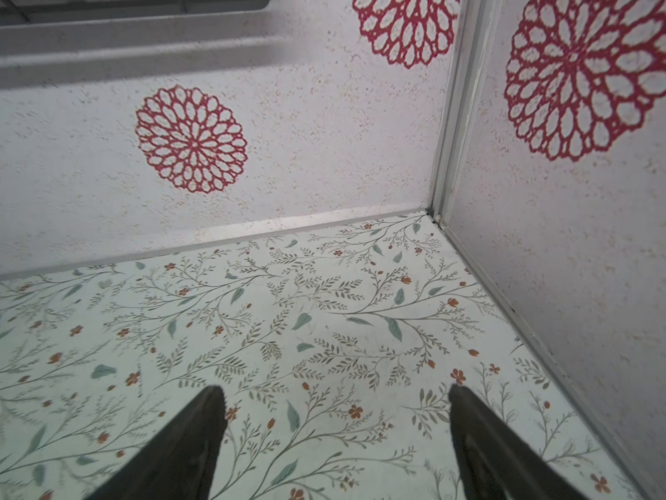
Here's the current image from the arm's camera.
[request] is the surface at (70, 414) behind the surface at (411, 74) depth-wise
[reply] No
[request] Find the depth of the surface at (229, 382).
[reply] Around 13.6 in
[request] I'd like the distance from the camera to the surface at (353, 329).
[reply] Around 15.3 in
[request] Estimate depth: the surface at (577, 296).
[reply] Around 13.4 in
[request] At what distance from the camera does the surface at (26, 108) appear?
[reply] Around 15.9 in
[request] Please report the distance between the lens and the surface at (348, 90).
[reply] Around 18.1 in
